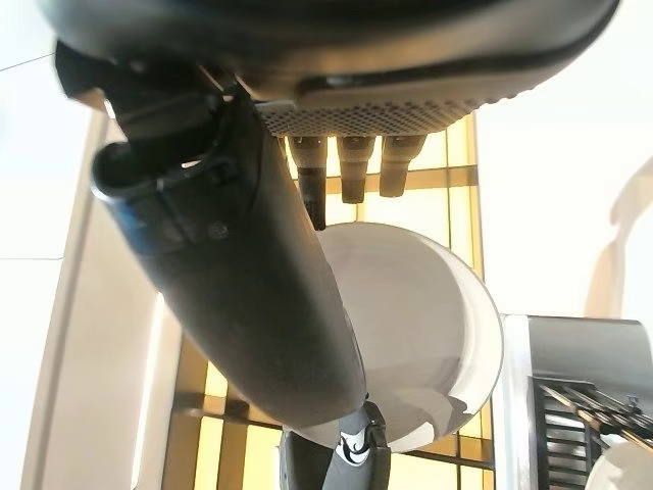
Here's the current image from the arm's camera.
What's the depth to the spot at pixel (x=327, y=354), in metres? Its depth is about 0.081m.
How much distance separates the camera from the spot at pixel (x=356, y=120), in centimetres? Somewhere near 8.1cm.
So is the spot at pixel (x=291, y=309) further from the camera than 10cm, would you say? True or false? false
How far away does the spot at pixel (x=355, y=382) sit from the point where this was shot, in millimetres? Approximately 100mm.
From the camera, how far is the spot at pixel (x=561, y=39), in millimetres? The depth is 50mm.
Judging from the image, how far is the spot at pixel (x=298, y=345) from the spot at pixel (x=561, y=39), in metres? 0.076m
